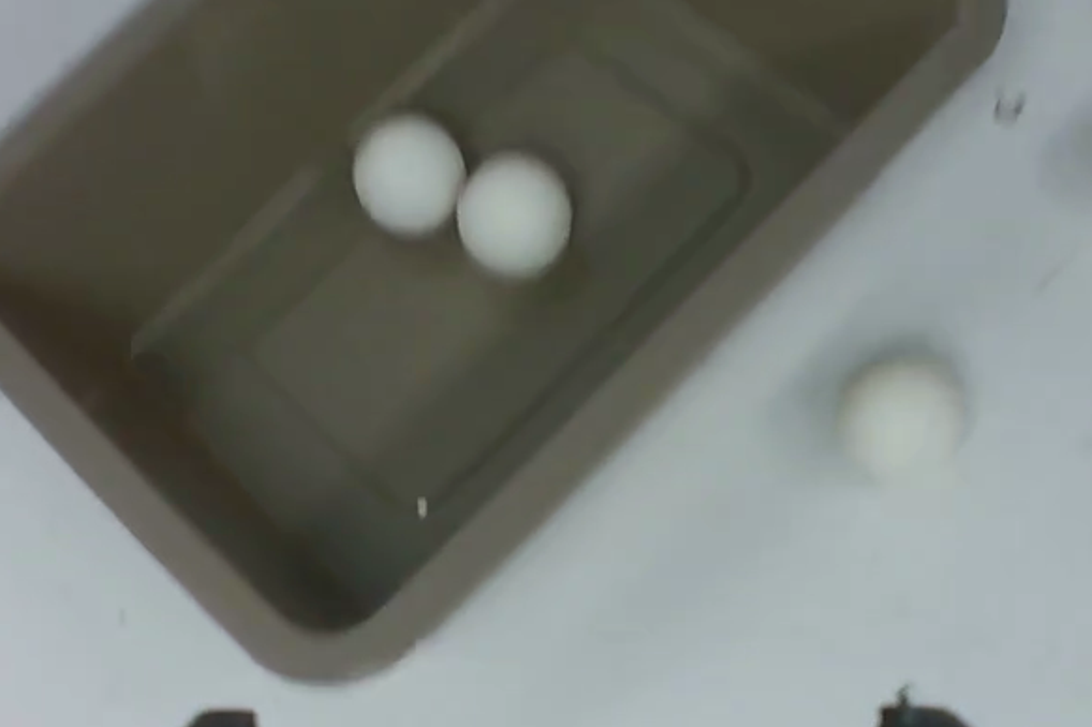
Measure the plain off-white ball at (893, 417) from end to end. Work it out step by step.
Real size: about 4.0 cm
Edges: (839, 430), (965, 401)
Size in pixels = sqrt((965 - 839)^2 + (430 - 401)^2) = 129 px
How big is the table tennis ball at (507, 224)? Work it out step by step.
Real size: about 4.1 cm
Edges: (473, 258), (557, 175)
Size in pixels = sqrt((557 - 473)^2 + (258 - 175)^2) = 118 px
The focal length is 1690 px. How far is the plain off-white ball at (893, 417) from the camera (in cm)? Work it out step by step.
Distance = focal length * real size / size in pixels = 1690 * 4.0 / 129 = 52.4 cm
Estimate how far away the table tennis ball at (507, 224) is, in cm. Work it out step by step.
Distance = focal length * real size / size in pixels = 1690 * 4.1 / 118 = 58.7 cm
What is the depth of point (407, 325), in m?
0.604
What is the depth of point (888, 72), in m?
0.566
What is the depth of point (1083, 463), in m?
0.539
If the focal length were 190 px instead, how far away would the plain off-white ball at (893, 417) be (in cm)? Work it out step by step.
Distance = focal length * real size / size in pixels = 190 * 4.0 / 129 = 5.9 cm
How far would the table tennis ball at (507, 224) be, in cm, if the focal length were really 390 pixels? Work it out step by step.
Distance = focal length * real size / size in pixels = 390 * 4.1 / 118 = 13.6 cm
